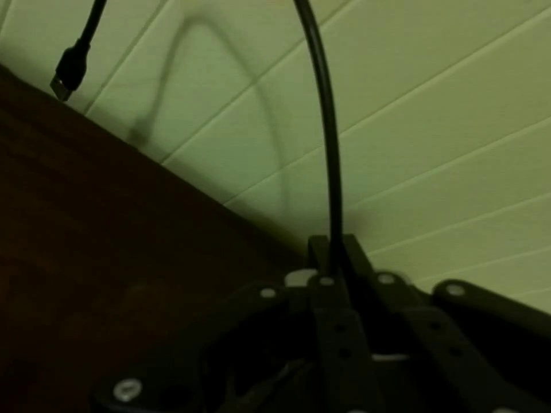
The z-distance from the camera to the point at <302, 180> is 42.3 centimeters.
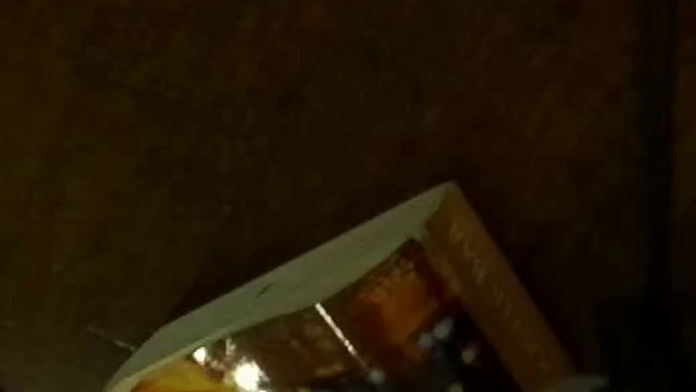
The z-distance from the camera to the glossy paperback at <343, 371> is 23.6 centimeters.
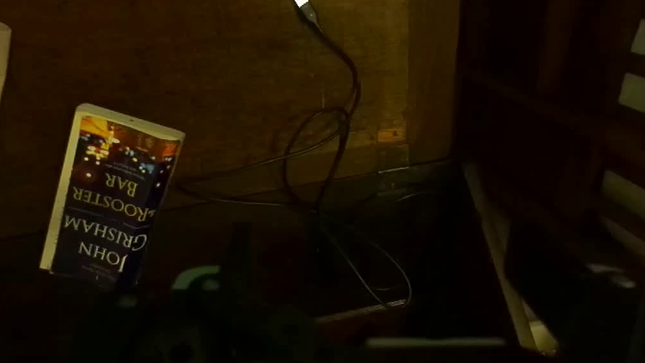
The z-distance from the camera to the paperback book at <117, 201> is 48.5 centimeters.
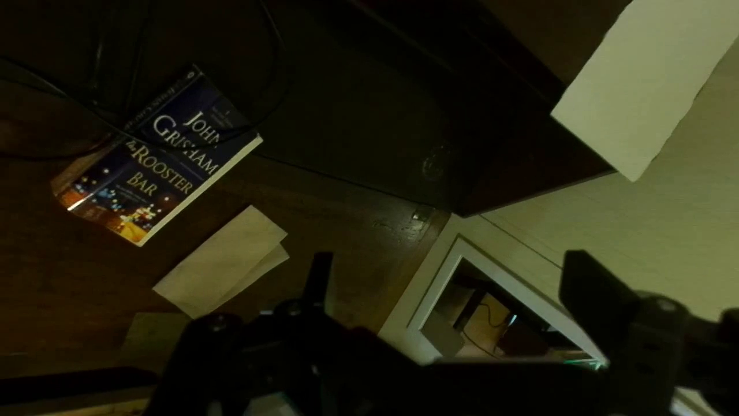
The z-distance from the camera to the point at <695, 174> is 91.1 centimeters.
